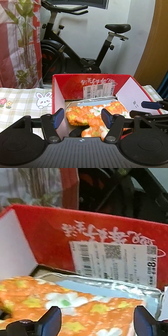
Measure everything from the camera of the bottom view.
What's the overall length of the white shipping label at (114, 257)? ~130mm.
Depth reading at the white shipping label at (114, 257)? ~332mm.
